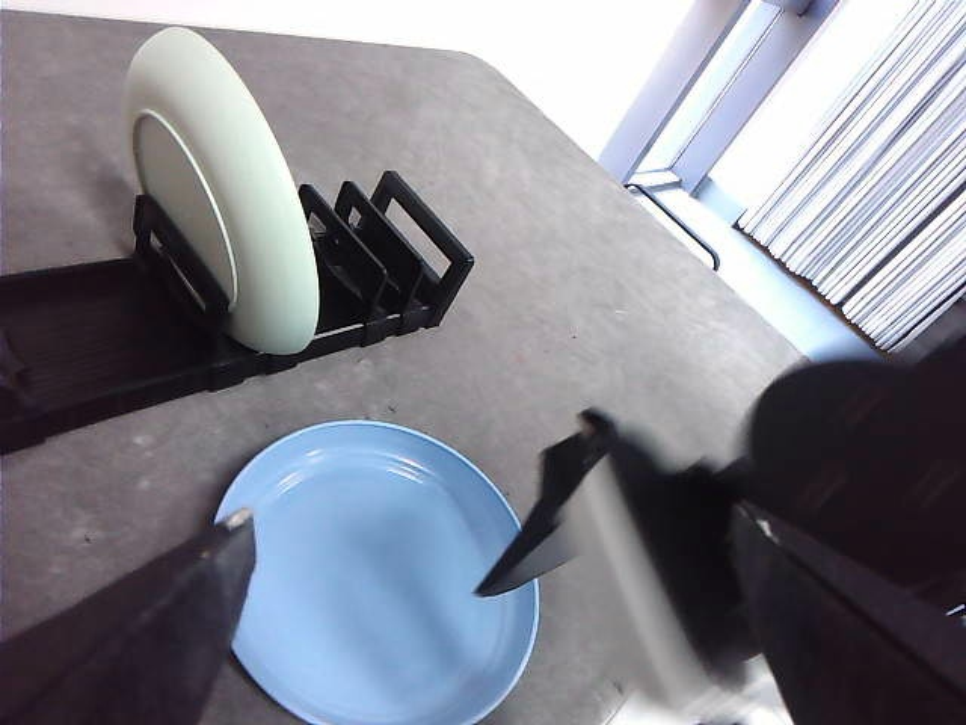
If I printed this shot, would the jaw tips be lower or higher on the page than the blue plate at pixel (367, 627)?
Higher.
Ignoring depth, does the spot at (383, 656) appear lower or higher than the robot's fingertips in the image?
Lower.
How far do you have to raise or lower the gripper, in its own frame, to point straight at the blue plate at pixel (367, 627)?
8.3 inches down.
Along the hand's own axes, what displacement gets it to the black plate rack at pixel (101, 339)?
10.0 inches to the left / 2.8 inches down / 12.4 inches forward.
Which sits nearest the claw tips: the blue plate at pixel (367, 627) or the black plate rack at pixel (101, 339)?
The blue plate.
